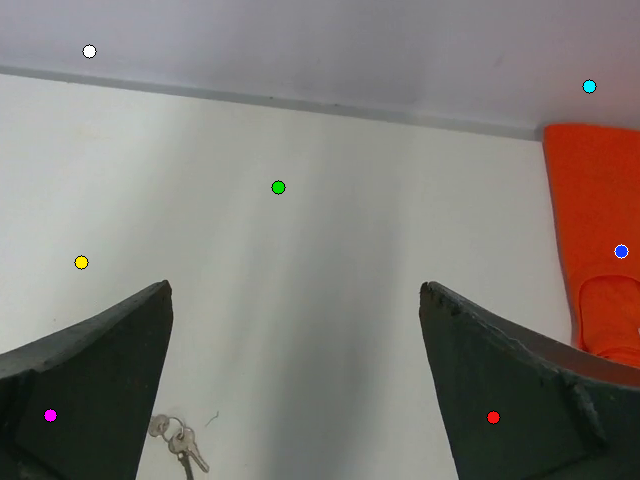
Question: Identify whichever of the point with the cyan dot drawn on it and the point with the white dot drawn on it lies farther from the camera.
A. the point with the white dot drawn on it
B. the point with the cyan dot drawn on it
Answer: A.

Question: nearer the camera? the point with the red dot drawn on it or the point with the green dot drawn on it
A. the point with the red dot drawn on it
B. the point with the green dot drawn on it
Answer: A.

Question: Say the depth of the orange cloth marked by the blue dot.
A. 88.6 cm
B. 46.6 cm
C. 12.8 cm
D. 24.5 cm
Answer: B.

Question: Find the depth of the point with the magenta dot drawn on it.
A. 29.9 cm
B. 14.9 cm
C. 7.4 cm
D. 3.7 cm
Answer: C.

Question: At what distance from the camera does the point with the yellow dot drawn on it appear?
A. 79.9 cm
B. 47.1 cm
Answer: B.

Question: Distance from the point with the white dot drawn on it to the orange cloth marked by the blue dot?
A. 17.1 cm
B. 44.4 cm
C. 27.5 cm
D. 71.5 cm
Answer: D.

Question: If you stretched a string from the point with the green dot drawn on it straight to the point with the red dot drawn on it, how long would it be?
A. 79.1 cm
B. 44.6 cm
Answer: B.

